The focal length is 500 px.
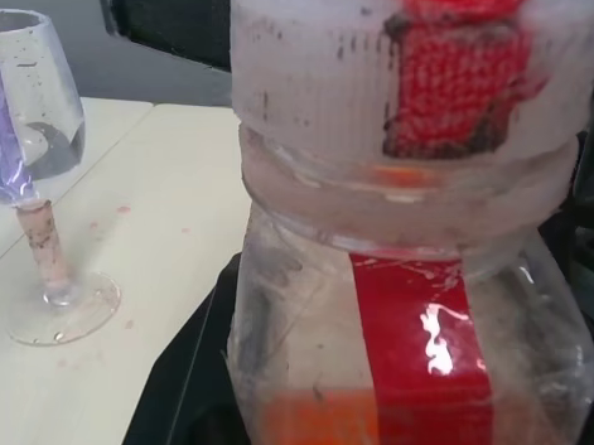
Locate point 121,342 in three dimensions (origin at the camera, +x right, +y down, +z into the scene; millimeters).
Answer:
(-105, 73, 312)

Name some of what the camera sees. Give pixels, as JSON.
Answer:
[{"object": "wine glass", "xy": [24, 164]}]

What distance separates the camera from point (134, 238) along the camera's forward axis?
0.40m

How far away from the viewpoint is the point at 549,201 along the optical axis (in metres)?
0.06

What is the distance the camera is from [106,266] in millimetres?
370

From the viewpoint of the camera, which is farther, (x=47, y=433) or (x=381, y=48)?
(x=47, y=433)

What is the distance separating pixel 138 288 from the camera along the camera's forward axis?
1.158 feet

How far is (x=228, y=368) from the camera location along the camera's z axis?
0.06m

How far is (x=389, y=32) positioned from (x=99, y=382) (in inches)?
11.02

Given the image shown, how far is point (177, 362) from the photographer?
0.219 ft

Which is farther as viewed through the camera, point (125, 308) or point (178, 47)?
point (125, 308)

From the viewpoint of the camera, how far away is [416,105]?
0.06m

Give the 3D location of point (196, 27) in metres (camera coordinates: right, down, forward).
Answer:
(-0.016, -0.032, 0.081)

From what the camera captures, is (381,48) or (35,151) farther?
(35,151)

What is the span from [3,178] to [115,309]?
4.44 inches

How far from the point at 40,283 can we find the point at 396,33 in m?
0.35

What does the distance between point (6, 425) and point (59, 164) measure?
136 millimetres

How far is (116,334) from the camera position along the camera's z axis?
0.32 m
